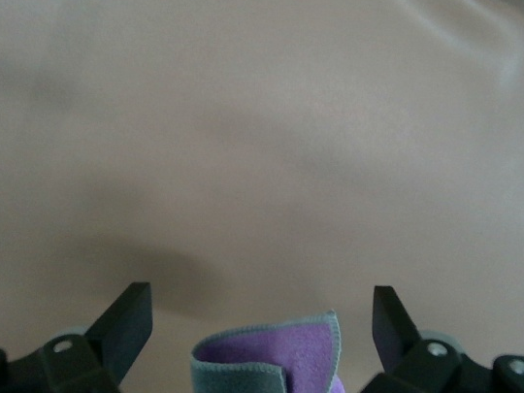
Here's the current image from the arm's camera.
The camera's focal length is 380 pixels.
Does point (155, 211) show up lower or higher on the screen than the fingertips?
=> Higher.
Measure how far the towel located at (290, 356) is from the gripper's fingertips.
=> Approx. 3.5 inches.
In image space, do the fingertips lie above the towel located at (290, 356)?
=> Yes.
